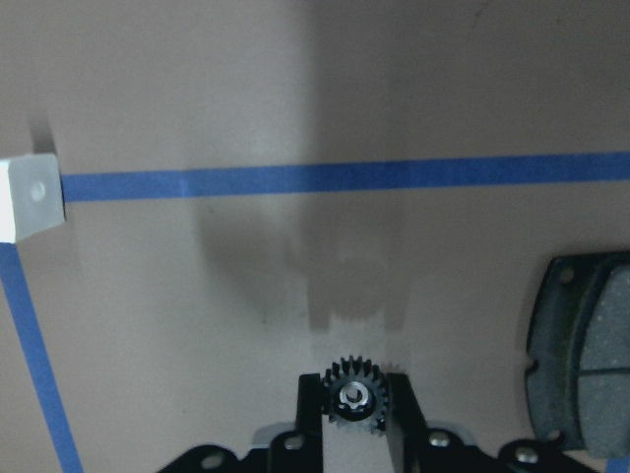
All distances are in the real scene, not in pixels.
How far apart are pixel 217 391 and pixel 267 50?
0.440ft

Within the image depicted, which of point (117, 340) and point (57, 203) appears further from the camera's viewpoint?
point (117, 340)

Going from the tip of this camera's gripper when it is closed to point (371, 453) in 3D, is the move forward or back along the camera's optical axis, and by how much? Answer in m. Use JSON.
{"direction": "back", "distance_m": 0.037}

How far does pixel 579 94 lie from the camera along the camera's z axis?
0.148 metres

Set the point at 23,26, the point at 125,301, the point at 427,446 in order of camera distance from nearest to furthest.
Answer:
the point at 427,446 → the point at 23,26 → the point at 125,301

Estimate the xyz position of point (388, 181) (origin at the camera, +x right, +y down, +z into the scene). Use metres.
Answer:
(0.025, -0.020, 0.159)

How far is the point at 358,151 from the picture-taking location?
6.13 inches

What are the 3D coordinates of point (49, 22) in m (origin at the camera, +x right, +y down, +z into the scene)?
(-0.085, -0.069, 0.145)

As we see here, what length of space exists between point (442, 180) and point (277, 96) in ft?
0.207

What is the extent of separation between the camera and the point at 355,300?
17.5 centimetres

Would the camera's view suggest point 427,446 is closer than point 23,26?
Yes

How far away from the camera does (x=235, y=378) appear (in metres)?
0.188

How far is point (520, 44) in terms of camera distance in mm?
144

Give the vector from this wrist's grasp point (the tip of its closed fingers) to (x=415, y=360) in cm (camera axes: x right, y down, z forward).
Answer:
(2.7, -0.9, 2.3)

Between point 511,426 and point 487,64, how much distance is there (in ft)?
0.478

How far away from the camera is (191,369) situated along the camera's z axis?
0.613 ft

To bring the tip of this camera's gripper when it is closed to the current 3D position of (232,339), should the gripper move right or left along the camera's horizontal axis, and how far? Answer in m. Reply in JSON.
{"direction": "left", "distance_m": 0.046}

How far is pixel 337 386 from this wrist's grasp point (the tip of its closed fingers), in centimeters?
1.8

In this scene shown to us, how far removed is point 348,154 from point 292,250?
41 millimetres

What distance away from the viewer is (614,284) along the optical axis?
16.0cm

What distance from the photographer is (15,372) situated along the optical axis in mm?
190

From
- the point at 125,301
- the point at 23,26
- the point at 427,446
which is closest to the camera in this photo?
the point at 427,446

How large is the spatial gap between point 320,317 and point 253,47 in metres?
0.099

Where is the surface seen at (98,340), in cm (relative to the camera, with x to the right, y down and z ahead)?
(-8.8, 4.1, 18.3)

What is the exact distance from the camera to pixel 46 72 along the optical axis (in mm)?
150

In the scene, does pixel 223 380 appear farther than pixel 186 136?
Yes
